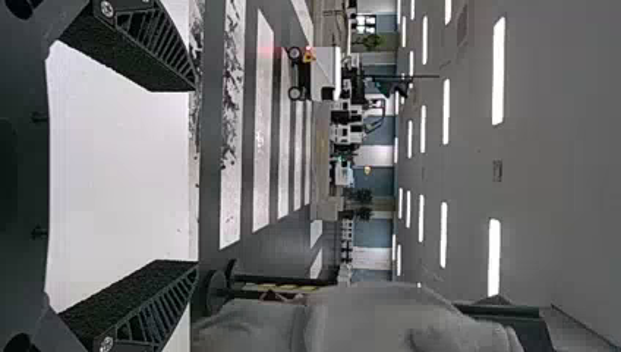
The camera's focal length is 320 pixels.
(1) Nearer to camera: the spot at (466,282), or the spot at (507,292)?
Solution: the spot at (507,292)
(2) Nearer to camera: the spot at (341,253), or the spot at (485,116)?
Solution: the spot at (485,116)
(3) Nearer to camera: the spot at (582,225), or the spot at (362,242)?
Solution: the spot at (582,225)
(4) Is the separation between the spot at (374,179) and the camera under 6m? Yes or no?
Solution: no
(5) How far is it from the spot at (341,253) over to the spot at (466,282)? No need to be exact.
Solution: 8.6m
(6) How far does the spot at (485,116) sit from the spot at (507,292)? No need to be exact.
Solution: 2.2m
